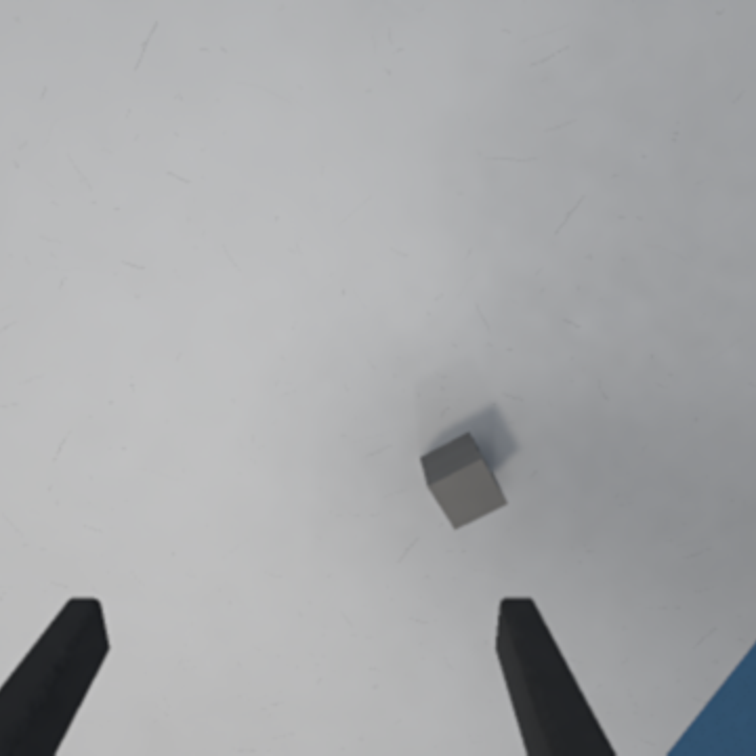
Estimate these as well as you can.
1. How far to the side of the end effector does the cube at (463, 481) lie, in millimetres? Roughly is fine.
right 62 mm
2. What's the horizontal offset of the spot at pixel (32, 488) from the tool tip in this view, in millimetres? Roughly is fine.
left 164 mm
3. How far must I translate sideways so my jaws align with the spot at pixel (225, 591), in millimetres? Roughly is fine.
left 66 mm
4. Determine if the end effector, advanced 400 mm along its pointing direction, would still be short of the spot at pixel (225, 591). Answer yes or no.
no
